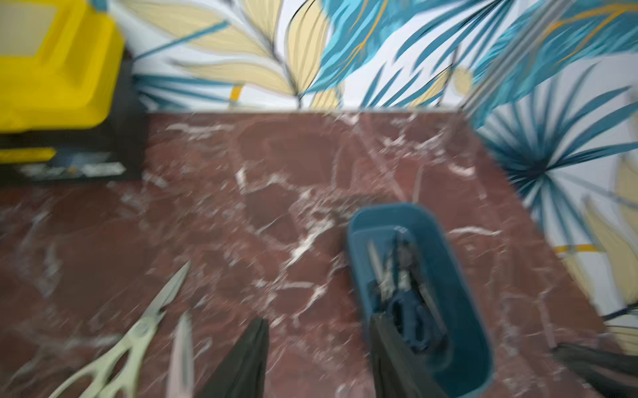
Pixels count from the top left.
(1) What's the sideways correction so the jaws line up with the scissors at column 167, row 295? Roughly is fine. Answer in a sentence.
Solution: The arm's lateral step to align the jaws with the scissors at column 167, row 295 is 8 inches to the left.
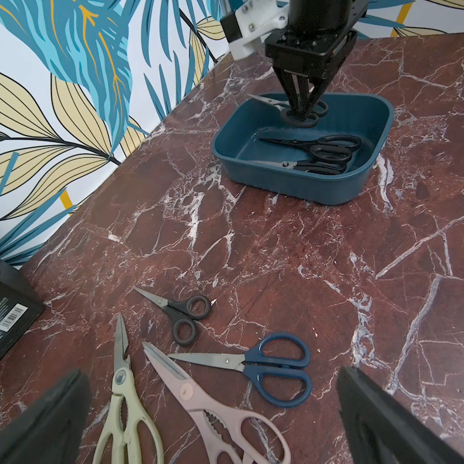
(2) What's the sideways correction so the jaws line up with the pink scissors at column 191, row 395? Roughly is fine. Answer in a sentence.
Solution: The arm's lateral step to align the jaws with the pink scissors at column 191, row 395 is 1 inch to the left.
